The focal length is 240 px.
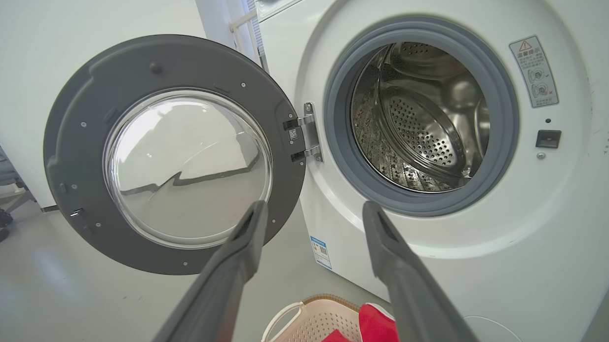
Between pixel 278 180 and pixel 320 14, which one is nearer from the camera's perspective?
pixel 320 14

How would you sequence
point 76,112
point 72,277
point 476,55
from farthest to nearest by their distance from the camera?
1. point 72,277
2. point 76,112
3. point 476,55

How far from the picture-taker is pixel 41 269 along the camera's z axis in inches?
39.73

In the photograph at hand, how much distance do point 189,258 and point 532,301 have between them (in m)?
0.566

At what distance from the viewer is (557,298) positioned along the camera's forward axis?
30.5 cm

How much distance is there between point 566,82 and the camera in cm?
23.5

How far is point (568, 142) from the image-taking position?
0.254 metres

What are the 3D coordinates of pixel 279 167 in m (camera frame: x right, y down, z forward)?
(-0.056, -0.008, 0.500)

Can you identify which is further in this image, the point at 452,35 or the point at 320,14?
the point at 320,14

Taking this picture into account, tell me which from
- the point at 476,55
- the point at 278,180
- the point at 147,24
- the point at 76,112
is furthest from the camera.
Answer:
the point at 147,24

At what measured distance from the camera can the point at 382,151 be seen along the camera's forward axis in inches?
27.15

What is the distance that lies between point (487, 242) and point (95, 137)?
618 millimetres

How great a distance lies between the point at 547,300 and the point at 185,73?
63.1 centimetres

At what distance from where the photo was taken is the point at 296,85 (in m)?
0.489

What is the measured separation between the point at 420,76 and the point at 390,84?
0.080 meters

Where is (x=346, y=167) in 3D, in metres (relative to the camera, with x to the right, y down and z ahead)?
(0.087, -0.007, 0.514)

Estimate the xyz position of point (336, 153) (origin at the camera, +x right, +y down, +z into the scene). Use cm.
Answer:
(6.5, -3.8, 51.4)

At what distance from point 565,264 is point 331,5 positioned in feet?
1.561

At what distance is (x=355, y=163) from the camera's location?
525mm

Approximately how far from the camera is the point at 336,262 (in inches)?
26.10

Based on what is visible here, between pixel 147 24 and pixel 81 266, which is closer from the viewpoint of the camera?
pixel 81 266

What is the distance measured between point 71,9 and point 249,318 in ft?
5.872

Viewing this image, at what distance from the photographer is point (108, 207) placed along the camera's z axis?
15.20 inches
